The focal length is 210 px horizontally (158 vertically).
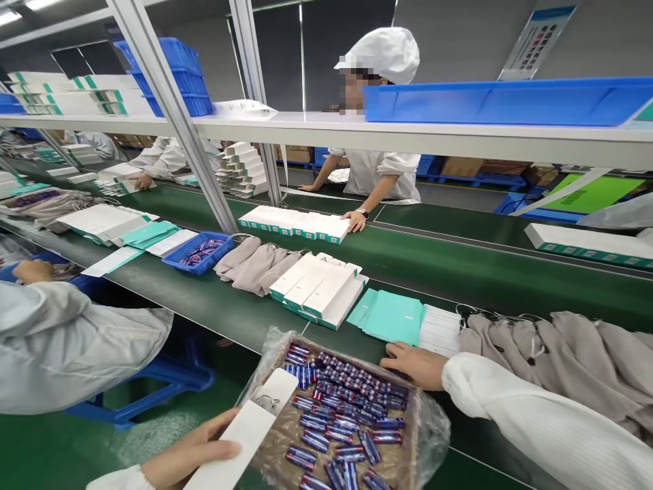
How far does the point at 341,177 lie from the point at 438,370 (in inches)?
62.04

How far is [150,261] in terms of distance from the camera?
715mm

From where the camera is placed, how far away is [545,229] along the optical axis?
0.858 m

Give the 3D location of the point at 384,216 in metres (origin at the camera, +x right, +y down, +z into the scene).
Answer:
(0.280, -0.185, 1.057)

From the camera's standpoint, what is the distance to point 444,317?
1.782ft

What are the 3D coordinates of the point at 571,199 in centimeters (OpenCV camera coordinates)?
(157.9, -39.6, 148.2)

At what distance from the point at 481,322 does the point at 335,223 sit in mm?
572

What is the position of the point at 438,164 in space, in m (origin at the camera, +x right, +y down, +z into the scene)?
(1.622, -1.570, 3.191)

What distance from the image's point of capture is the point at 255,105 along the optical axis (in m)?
0.585

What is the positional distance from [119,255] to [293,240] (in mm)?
632

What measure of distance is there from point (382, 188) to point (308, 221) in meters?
0.362

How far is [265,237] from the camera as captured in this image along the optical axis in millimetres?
885

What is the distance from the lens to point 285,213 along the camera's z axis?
0.906 meters

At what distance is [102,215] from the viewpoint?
792mm

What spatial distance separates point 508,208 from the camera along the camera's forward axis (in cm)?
165.3

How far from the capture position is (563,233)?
84.3cm

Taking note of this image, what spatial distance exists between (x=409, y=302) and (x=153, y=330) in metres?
0.815

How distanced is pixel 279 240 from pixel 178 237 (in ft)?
1.236
